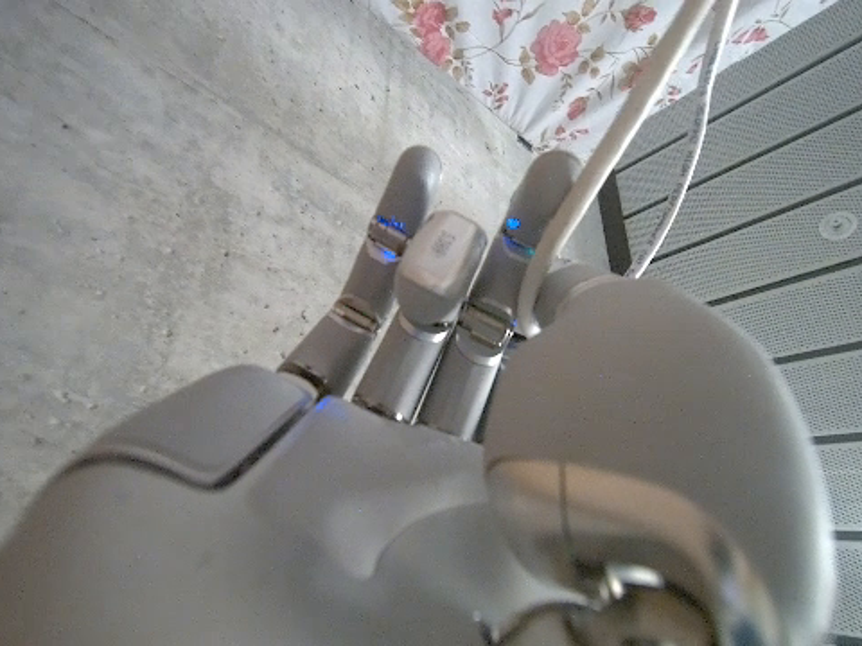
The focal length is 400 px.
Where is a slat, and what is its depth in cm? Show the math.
Position in the image: (730, 200)
Endpoints: (833, 124), (858, 179)
Span in pixels = √((858 − 833)² + (179 − 124)²) = 60 px
True span ≈ 17.2 cm
Depth = focal length × true span / span in pixels = 400 × 17.2 / 60 = 114.7 cm
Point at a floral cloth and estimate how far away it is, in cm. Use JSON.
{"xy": [546, 56], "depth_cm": 65.8}
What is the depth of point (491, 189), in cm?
95.3
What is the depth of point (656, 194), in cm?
142.2
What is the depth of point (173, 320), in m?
0.415
